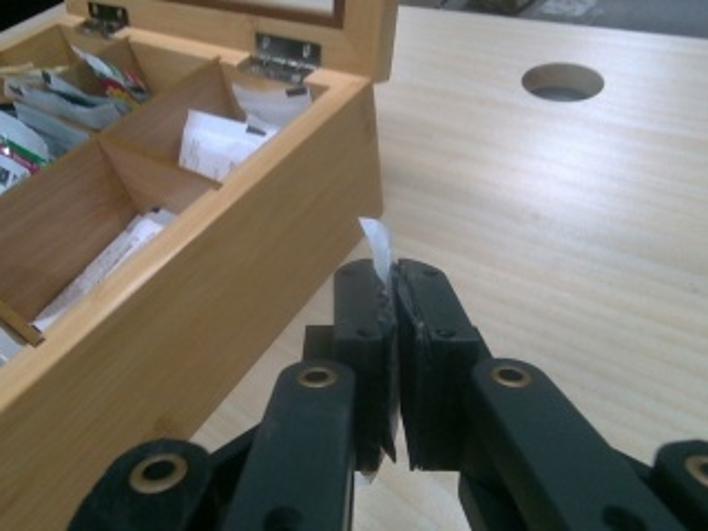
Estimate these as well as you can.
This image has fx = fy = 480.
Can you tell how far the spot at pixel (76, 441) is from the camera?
136 mm
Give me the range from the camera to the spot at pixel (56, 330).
126 mm
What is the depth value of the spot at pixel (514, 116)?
298 mm
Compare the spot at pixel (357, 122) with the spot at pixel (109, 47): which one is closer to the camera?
the spot at pixel (357, 122)
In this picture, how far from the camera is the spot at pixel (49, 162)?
179 mm
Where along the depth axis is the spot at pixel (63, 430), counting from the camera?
130 mm
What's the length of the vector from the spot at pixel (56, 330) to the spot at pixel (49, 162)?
86 mm
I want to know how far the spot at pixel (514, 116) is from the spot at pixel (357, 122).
144 mm
